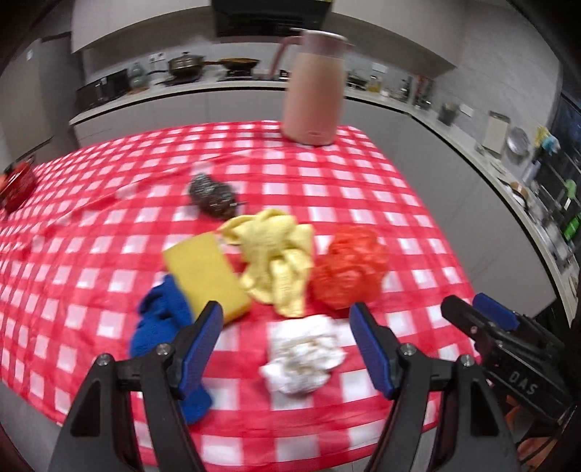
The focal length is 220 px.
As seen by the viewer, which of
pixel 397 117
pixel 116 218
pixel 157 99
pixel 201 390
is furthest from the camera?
pixel 397 117

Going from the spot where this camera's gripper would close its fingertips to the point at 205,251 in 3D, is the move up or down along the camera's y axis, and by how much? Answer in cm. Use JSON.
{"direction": "up", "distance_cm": 3.2}

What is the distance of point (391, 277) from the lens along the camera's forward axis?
0.810 ft

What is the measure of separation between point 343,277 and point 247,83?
5.172 feet

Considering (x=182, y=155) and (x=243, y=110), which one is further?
(x=243, y=110)

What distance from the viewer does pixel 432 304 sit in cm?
22.5

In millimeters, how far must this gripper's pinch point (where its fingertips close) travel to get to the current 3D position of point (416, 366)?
83

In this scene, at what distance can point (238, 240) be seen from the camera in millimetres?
252

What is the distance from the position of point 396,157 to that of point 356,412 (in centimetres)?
209.0

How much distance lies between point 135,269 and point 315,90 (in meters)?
0.42

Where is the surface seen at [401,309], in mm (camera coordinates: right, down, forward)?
(133, 69, 219)

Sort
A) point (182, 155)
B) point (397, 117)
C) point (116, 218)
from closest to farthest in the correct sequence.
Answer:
point (116, 218)
point (182, 155)
point (397, 117)

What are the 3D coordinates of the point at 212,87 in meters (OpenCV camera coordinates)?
(-0.488, -1.102, 1.184)

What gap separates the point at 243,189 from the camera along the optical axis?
322 mm

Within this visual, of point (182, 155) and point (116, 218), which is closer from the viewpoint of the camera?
point (116, 218)

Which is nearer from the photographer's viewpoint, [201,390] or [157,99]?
[201,390]

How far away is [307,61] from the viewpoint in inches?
12.11

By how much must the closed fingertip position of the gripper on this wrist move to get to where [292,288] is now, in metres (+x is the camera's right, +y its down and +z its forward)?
(0.008, 0.003, 0.077)

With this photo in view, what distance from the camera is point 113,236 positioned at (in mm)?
243

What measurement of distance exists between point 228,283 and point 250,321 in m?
0.04

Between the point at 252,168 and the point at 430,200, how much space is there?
158.4 centimetres

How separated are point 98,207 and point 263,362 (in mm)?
343

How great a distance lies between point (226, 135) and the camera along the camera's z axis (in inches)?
17.53

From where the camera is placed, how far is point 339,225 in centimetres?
29.3

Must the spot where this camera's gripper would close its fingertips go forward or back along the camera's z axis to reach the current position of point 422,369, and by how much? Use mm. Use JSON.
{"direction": "back", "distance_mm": 67}

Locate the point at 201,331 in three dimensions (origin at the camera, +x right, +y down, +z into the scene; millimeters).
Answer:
(-38, 38, 93)

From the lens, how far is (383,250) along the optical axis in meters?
0.20
